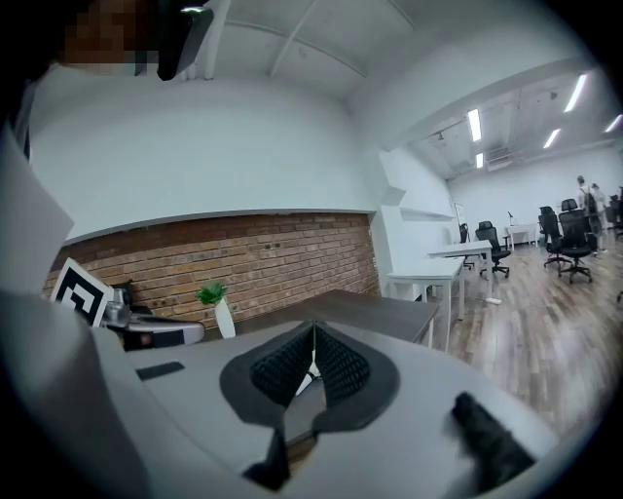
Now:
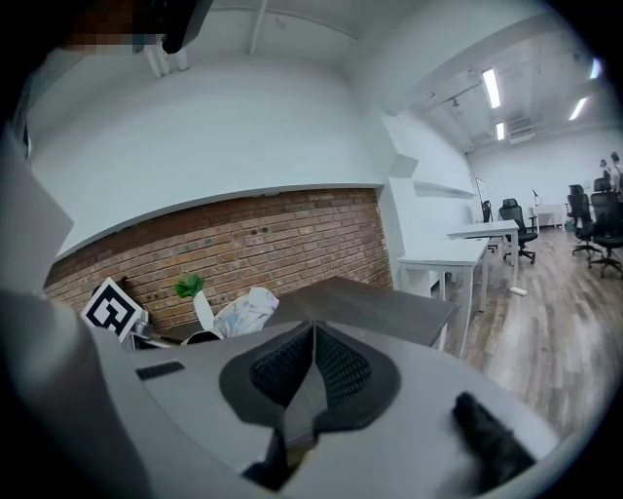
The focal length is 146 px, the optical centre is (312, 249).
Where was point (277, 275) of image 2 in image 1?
[286, 287]
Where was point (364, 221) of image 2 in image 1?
[359, 242]
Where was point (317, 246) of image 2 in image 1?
[321, 262]
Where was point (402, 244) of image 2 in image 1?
[390, 261]
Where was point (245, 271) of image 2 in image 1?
[258, 282]
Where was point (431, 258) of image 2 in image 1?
[416, 274]
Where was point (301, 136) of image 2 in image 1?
[312, 165]
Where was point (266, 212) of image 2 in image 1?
[279, 230]
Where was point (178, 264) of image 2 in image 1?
[191, 272]
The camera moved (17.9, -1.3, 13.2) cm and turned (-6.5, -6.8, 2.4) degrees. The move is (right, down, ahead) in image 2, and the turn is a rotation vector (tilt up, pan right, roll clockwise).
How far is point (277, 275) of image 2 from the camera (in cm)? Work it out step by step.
Match in image 1: (286, 287)
Lens distortion: small
With the camera's turn undone = (286, 287) rotated by (6.5, 6.8, -2.4) degrees = (305, 270)
Parallax in x = 305 - 277 = 28 px
Pixels from centre = 305 - 312 = -7 px
Depth = (focal length * move right - pixels from centre * move ahead) / parallax = (146 * 17.9 - (-7) * 13.2) / 28 = (2613.4 - (-92.4)) / 28 = 2705.8 / 28 = 96.6 cm
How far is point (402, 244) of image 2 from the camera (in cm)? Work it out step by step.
Match in image 1: (390, 261)
Lens distortion: too large to triangulate
Depth by eye ≈ 121.4 cm
